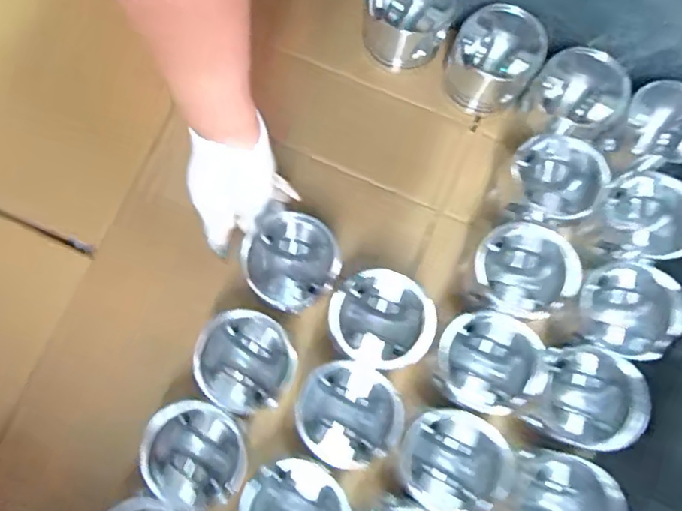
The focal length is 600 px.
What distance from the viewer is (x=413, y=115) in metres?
0.689

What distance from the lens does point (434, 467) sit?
0.560m

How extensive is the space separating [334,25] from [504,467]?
517mm

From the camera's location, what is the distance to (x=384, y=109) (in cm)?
70.0

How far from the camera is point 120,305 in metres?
0.648

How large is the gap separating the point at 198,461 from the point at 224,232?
214 millimetres

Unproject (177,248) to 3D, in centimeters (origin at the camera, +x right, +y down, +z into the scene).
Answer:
(-19.3, -0.8, 68.9)

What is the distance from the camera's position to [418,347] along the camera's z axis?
0.542m

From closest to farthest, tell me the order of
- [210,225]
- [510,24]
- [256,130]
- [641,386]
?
1. [256,130]
2. [210,225]
3. [641,386]
4. [510,24]

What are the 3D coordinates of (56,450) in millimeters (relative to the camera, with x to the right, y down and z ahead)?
(-297, 204, 600)

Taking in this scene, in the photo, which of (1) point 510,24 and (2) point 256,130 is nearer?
(2) point 256,130

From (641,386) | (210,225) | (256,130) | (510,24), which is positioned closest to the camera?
(256,130)

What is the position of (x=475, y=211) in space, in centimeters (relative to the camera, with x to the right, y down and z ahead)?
(14.1, -4.7, 64.6)

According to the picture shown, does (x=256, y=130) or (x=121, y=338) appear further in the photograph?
(x=121, y=338)

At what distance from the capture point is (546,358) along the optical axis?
1.861 ft

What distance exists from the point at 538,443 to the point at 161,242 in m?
0.448

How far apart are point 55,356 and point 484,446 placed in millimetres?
433

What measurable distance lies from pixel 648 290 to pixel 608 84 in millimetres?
216

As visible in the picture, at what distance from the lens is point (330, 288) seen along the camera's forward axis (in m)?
0.564

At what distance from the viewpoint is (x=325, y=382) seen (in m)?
0.549

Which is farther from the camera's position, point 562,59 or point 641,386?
point 562,59

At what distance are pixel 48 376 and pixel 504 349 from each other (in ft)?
1.497

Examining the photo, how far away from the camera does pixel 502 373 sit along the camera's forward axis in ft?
1.894
